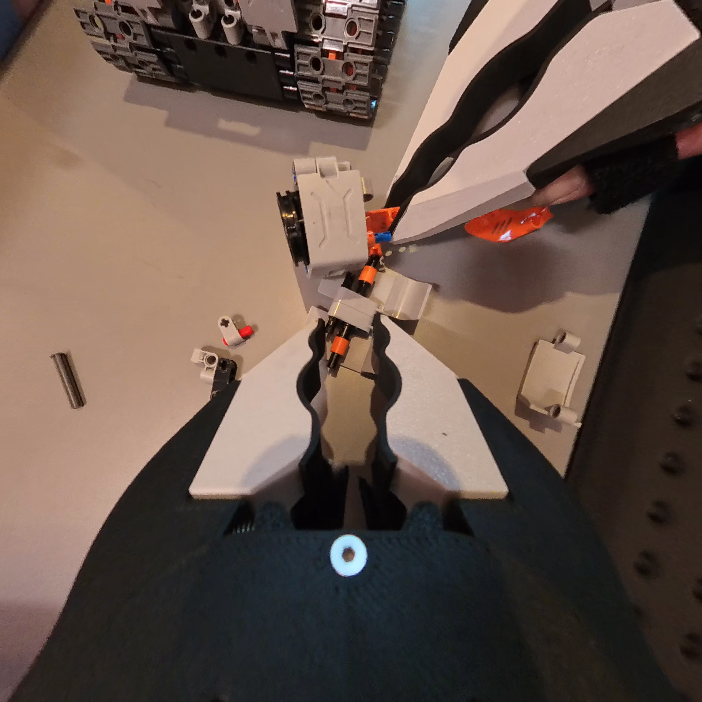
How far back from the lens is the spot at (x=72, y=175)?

Roughly 17.7 cm.

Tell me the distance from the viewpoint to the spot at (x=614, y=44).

The camera is 8.0 cm from the spot at (x=614, y=44).

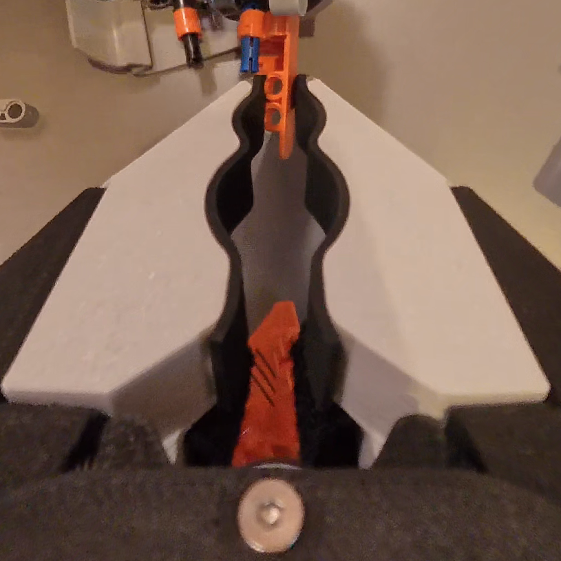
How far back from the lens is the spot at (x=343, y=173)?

Roughly 9.6 cm.

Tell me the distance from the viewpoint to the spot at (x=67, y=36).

The camera is 16.8 cm from the spot at (x=67, y=36).

